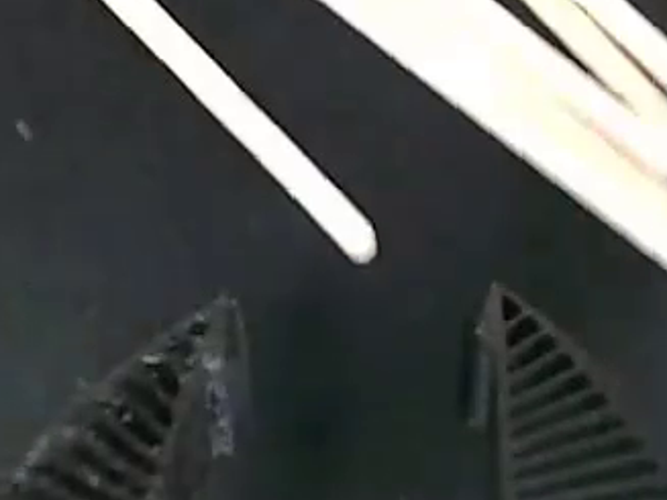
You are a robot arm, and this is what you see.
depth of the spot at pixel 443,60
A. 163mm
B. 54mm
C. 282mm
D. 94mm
A. 163mm
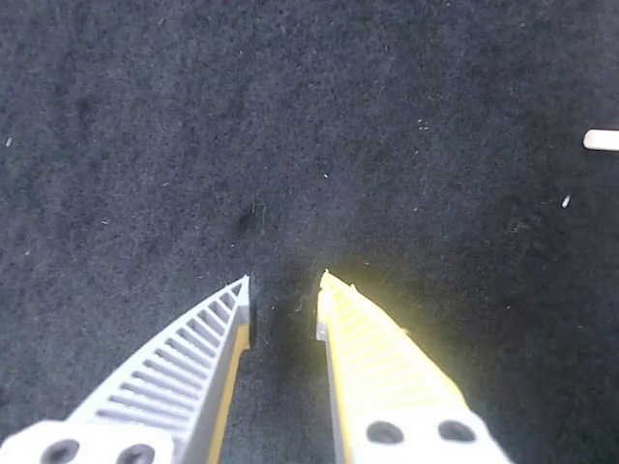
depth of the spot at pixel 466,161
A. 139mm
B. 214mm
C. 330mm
A. 139mm
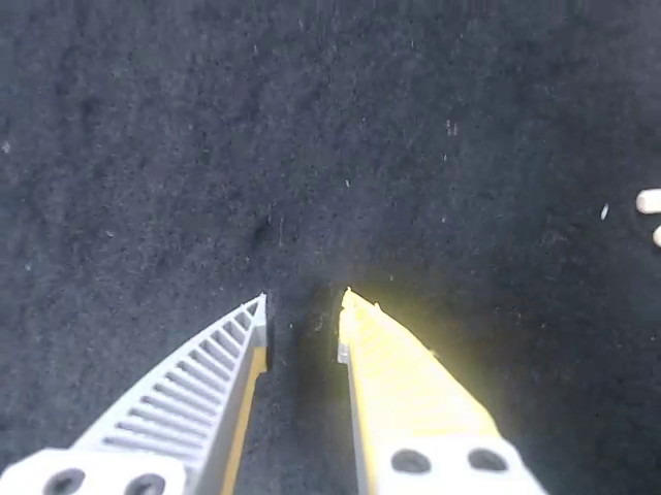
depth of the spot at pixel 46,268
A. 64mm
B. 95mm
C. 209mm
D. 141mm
D. 141mm
